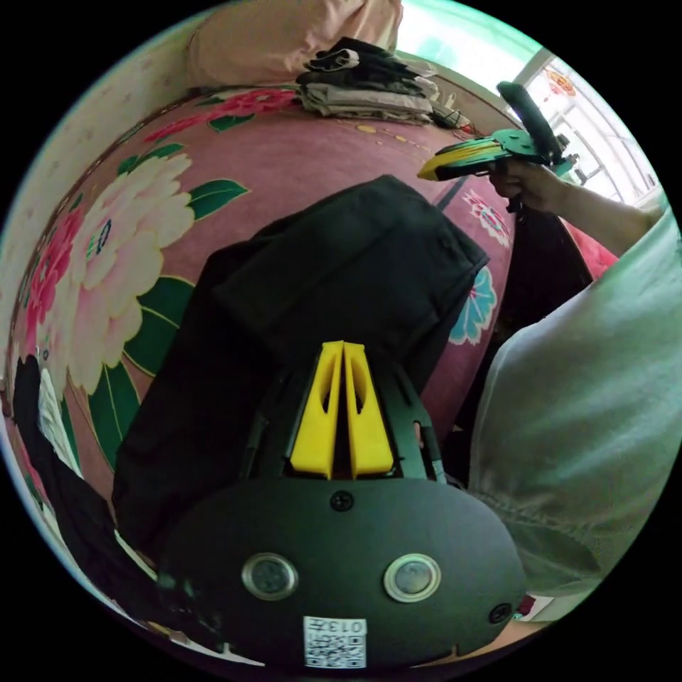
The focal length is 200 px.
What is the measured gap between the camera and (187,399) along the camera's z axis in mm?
171

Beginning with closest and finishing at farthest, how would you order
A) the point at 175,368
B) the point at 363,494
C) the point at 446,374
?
the point at 363,494
the point at 175,368
the point at 446,374

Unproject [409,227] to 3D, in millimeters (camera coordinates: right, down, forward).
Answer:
(87, -157, 229)

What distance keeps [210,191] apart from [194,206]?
38mm

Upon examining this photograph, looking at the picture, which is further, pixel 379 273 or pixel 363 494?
pixel 379 273

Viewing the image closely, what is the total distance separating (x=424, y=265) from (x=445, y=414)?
7.63 inches

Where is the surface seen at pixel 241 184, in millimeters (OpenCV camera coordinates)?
(-163, -259, 232)

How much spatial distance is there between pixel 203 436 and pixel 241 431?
46mm

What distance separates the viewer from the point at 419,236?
232 millimetres

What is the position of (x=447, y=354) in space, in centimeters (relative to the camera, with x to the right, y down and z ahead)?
(13.6, 1.0, 24.3)

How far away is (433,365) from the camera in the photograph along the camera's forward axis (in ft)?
0.72

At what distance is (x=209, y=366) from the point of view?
0.18m

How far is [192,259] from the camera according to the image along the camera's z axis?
200 millimetres

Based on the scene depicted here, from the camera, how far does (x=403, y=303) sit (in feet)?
0.70

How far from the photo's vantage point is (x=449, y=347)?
24.5 centimetres

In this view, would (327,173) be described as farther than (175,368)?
Yes

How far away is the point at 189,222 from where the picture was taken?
207 mm

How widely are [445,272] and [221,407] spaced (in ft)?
1.03

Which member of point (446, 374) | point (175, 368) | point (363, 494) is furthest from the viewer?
point (446, 374)

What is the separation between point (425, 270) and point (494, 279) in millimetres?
192

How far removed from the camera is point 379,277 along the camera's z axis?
0.690 ft

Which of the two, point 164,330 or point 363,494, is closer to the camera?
point 363,494

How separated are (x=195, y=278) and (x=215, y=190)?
171mm
